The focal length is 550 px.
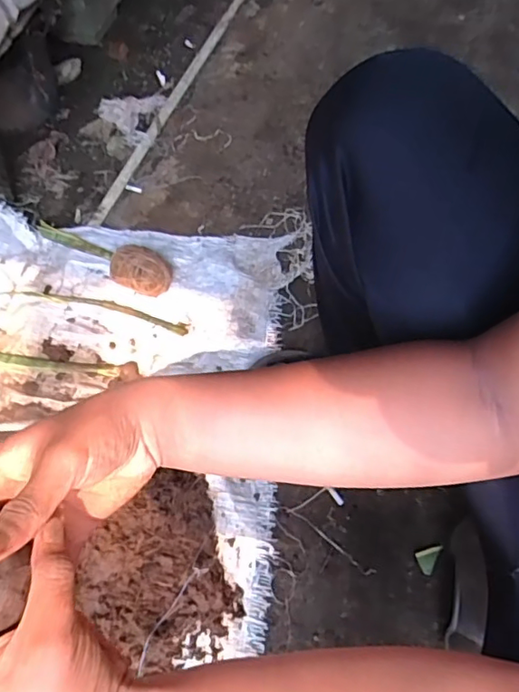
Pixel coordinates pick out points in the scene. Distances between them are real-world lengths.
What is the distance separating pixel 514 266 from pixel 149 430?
10.84 inches

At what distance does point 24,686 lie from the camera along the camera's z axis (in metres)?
0.281

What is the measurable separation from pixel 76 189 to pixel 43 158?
0.100m

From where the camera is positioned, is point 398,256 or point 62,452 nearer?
point 62,452

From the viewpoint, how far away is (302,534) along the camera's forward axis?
2.314 ft

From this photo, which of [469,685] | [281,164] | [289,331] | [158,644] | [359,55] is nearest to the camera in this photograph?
[469,685]

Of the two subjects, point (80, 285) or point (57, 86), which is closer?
point (80, 285)

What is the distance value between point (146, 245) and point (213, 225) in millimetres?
121

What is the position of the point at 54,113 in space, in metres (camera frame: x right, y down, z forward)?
(-0.402, -0.457, 1.076)

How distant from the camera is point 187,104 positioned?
43.05 inches

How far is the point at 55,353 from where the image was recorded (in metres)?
0.841

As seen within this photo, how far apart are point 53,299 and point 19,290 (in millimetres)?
57

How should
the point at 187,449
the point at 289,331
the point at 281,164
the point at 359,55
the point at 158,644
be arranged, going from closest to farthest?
1. the point at 187,449
2. the point at 158,644
3. the point at 289,331
4. the point at 281,164
5. the point at 359,55

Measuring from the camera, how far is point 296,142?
1029 mm

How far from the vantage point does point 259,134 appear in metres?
1.050

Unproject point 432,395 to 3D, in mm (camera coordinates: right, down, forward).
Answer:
(114, 32, 359)

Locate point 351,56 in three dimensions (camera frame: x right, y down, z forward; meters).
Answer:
(0.200, -0.626, 1.173)

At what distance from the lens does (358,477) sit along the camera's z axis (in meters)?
0.378

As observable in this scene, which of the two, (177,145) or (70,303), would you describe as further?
(177,145)

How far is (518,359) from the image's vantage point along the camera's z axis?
13.15 inches

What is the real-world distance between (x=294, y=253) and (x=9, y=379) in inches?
18.92

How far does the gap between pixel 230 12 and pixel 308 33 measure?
18.0 cm

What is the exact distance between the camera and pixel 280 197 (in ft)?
3.191
